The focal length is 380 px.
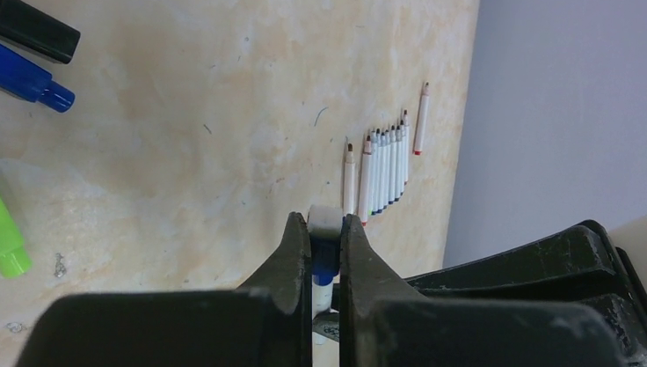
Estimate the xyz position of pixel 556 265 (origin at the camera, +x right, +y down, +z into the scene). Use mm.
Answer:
(95, 33, 154)

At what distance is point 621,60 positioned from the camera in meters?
0.54

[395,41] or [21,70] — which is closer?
[21,70]

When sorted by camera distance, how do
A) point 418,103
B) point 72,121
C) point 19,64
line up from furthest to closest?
1. point 418,103
2. point 72,121
3. point 19,64

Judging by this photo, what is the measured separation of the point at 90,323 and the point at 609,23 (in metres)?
0.72

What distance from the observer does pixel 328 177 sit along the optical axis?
1.030ft

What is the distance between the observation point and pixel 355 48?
30.8cm

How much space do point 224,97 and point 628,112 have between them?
61.6 cm

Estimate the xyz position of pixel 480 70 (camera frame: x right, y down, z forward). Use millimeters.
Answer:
(275, -198, 654)

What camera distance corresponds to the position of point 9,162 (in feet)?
0.44

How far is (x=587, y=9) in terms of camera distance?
0.55 metres

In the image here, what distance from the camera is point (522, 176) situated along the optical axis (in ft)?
2.14

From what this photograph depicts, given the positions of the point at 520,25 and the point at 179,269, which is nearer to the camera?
the point at 179,269

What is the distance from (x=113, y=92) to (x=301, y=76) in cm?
12.9

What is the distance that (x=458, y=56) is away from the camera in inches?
21.09

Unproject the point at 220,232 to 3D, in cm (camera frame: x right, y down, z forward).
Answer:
(-6.1, 2.9, 22.6)

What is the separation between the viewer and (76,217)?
0.16 meters

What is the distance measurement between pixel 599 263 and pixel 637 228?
34 millimetres

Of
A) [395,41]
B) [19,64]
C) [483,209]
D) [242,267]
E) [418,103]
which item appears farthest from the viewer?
[483,209]

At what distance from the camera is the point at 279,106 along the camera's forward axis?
9.70 inches

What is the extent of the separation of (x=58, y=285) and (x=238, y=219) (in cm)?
10.0

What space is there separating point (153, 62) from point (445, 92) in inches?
16.93

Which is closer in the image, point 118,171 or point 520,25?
point 118,171
